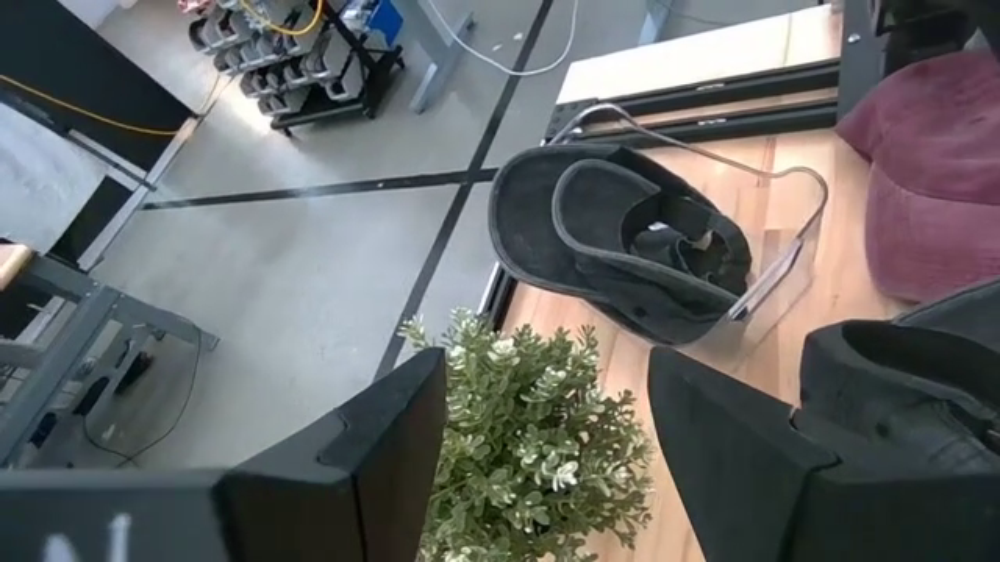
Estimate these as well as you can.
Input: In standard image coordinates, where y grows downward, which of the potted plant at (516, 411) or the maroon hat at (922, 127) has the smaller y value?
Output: the maroon hat
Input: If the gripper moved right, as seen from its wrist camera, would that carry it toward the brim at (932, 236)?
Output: yes
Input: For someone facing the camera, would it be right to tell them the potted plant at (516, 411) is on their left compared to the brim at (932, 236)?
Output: no
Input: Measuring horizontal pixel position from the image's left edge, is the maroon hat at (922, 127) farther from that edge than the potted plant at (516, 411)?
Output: yes
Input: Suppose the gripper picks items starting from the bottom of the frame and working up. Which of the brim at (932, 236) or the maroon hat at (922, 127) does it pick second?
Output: the maroon hat
